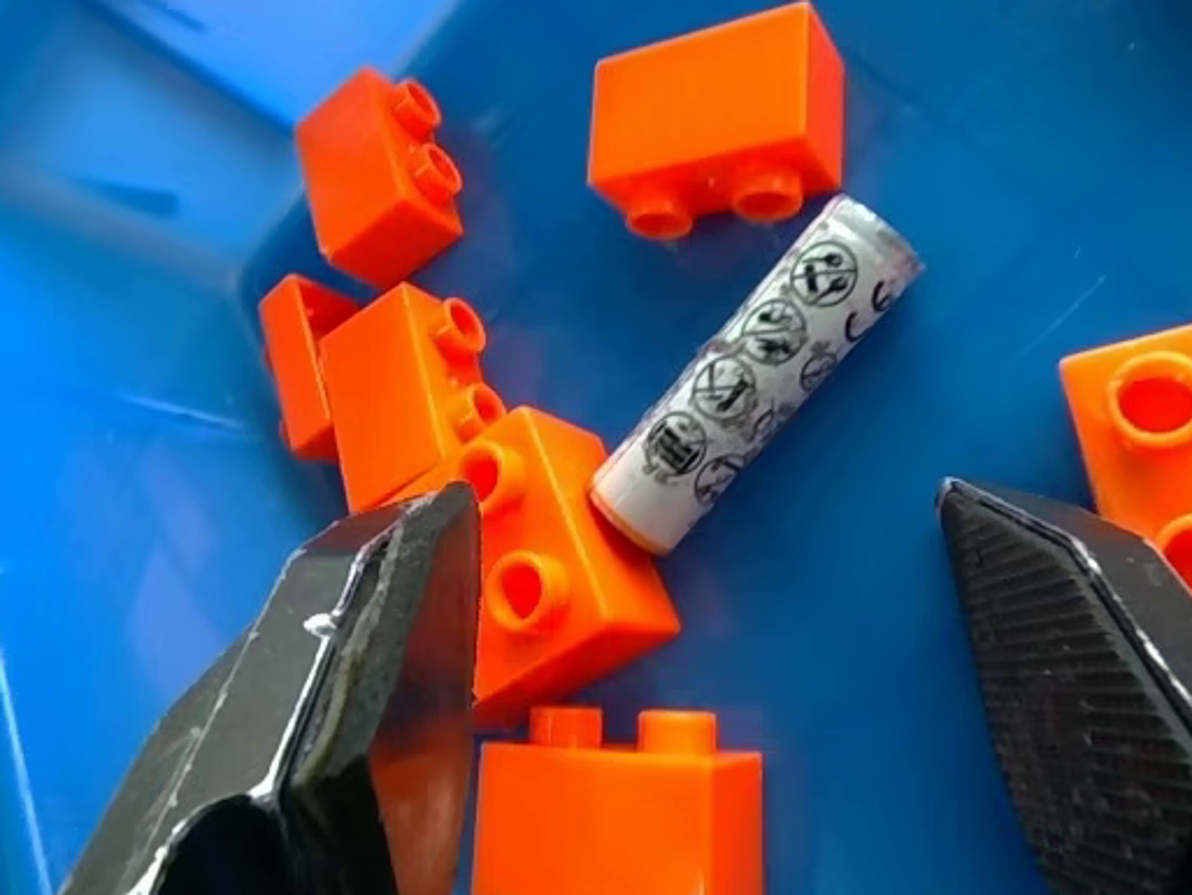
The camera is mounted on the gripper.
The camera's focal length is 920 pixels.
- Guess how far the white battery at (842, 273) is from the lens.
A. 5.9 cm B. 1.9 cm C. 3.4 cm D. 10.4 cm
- D. 10.4 cm
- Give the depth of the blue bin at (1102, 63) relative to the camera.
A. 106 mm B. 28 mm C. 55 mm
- A. 106 mm
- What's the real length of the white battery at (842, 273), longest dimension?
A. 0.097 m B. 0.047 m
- B. 0.047 m
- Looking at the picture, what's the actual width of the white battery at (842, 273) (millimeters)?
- 13 mm
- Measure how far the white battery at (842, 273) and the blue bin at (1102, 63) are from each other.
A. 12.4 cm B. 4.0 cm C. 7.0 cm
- B. 4.0 cm
